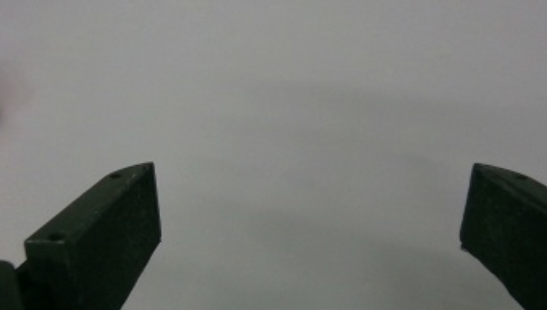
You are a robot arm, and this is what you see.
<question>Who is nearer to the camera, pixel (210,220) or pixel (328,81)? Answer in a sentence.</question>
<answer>The nearer one is pixel (210,220).</answer>
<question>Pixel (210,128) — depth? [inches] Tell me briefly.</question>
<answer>6.1 inches.</answer>
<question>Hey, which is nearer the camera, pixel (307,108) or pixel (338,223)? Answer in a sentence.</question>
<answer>Pixel (338,223) is closest.</answer>
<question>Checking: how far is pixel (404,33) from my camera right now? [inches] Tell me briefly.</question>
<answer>Estimated at 7.1 inches.</answer>
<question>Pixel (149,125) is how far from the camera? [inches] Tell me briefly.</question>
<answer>Approximately 6.3 inches.</answer>
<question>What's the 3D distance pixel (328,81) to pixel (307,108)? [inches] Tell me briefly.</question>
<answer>Somewhere around 0.8 inches.</answer>
